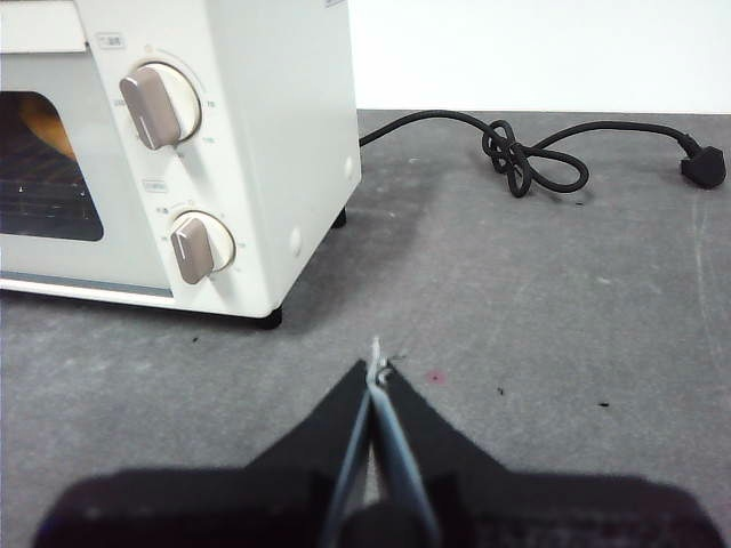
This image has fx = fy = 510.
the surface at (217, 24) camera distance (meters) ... 0.22
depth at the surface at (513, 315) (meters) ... 0.34
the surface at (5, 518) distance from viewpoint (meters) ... 0.23
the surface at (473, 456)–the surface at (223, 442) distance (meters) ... 0.21
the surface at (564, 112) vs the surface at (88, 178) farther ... surface at (564, 112)
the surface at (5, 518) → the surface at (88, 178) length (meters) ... 0.17
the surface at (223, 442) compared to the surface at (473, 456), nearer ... surface at (473, 456)
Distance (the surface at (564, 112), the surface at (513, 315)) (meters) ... 0.45
